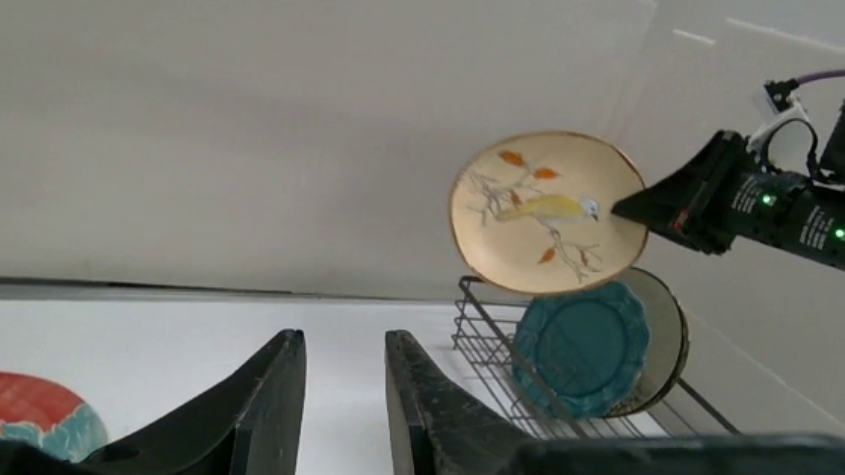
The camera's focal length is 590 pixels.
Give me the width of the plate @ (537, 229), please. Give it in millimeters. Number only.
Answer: 159
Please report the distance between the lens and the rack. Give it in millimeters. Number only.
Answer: 914
